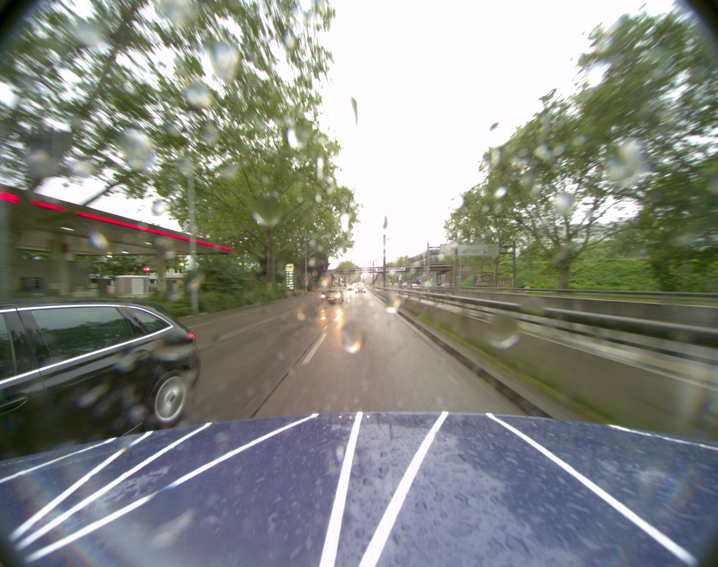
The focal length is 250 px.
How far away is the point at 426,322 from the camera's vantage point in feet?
28.1

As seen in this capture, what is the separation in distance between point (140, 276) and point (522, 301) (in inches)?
2036

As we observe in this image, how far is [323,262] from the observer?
209ft

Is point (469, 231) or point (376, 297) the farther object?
point (469, 231)

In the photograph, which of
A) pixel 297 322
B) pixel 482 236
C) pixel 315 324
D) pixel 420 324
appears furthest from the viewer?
pixel 482 236

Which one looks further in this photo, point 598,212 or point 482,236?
point 482,236

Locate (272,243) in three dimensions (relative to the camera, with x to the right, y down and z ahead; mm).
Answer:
(-8825, -4281, 25227)

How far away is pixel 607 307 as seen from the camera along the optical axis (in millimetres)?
10426

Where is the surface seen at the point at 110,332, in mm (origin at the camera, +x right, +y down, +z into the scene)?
(-2438, 448, 2463)

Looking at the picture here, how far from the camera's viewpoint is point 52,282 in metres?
16.8

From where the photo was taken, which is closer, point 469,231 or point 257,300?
point 257,300

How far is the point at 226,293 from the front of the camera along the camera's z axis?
1657 centimetres

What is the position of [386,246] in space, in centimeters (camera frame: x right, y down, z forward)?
(279, -434, 2729)

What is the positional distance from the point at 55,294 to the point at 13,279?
10617mm

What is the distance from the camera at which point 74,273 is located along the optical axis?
1818 cm

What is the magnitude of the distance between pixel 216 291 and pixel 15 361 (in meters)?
16.0

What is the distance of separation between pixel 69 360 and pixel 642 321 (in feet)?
47.6

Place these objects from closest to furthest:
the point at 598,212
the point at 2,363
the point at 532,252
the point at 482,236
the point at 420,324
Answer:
the point at 2,363 < the point at 420,324 < the point at 598,212 < the point at 532,252 < the point at 482,236

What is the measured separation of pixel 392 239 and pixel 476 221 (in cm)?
1973

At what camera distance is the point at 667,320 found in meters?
8.39

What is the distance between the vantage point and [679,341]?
809 centimetres

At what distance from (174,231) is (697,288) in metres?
56.8

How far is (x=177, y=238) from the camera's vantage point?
1956cm
